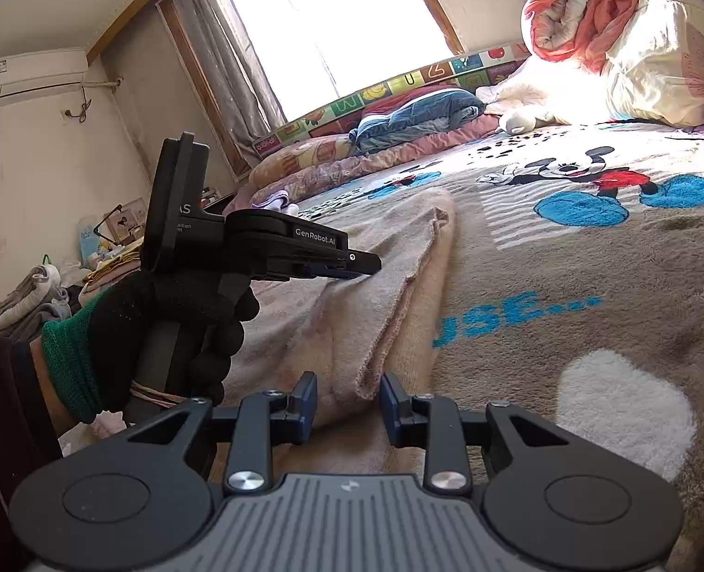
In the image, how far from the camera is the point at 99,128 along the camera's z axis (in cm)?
179.2

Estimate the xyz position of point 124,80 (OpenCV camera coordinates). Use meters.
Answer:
(-1.725, -1.602, 1.860)

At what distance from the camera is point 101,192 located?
69.70 inches

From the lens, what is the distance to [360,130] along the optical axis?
134.1 centimetres

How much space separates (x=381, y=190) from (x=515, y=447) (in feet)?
2.637

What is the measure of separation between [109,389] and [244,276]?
11.4 centimetres

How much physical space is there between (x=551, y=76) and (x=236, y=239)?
1.233 meters

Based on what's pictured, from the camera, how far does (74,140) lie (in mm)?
1579

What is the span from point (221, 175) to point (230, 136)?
283 millimetres

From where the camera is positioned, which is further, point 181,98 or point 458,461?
point 181,98

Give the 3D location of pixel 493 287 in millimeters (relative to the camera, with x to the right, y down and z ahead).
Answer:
(97, 0, 224)

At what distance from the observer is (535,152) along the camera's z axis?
0.564 meters

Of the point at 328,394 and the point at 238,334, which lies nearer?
the point at 328,394

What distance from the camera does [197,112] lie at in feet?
6.237

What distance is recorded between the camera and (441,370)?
0.586 ft

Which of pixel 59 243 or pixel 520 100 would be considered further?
pixel 59 243

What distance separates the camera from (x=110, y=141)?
188.2 centimetres

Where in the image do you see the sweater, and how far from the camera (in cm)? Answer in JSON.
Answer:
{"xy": [352, 315], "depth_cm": 21.2}
